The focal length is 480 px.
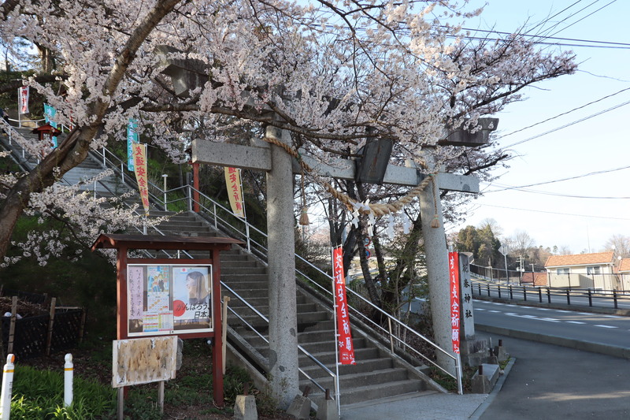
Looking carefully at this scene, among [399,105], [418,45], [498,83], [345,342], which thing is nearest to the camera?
[418,45]

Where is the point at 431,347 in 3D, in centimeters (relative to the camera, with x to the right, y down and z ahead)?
(283, 336, 1166)

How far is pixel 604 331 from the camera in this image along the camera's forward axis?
15797 millimetres

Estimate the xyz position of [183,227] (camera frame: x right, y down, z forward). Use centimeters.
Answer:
(-355, 47, 1286)

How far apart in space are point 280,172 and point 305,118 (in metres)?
1.16

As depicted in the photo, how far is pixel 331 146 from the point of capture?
1040 cm

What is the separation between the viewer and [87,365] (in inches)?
305

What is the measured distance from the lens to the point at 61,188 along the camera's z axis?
25.8 ft

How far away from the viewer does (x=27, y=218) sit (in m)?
11.5

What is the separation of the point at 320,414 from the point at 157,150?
17.4 meters

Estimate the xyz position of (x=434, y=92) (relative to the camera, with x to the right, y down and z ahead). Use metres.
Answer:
(2.24, -2.20, 8.96)

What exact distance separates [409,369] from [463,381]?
45.2 inches

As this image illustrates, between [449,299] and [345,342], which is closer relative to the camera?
[345,342]

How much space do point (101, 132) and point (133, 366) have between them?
41.3 ft

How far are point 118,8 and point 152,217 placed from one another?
7.17 m

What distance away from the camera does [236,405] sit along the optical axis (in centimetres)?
618

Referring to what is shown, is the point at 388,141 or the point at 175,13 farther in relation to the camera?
the point at 388,141

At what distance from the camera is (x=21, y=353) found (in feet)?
25.1

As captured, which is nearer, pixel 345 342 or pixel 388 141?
pixel 345 342

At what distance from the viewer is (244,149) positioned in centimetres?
739

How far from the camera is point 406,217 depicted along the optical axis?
960 centimetres

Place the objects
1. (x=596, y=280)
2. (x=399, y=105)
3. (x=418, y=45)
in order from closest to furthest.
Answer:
(x=418, y=45)
(x=399, y=105)
(x=596, y=280)

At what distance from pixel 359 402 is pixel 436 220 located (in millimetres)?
3914
